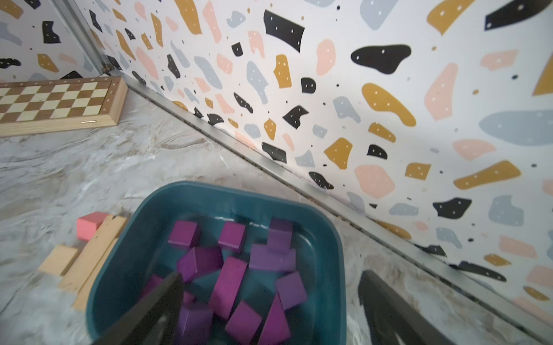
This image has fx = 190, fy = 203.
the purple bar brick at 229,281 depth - 0.24 metres
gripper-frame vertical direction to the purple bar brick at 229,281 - down
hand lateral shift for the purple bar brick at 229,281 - 0.05 metres to the left
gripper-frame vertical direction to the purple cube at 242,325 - down
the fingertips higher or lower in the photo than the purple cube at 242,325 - higher
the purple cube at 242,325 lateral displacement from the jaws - 0.03 metres to the left
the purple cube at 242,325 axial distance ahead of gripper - 0.05 metres
